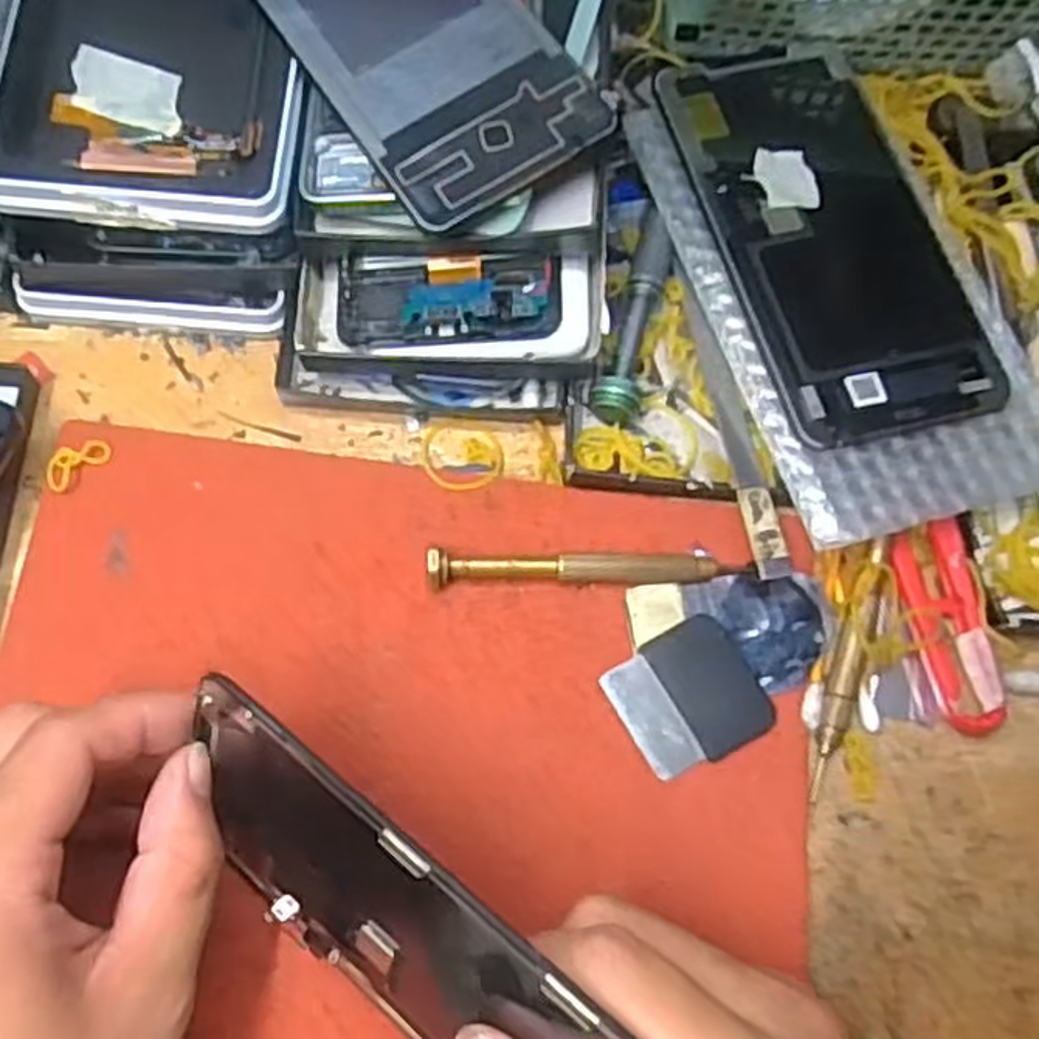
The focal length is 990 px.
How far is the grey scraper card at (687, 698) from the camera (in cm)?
30.0
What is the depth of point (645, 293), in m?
0.33
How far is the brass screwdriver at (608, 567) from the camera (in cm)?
31.1
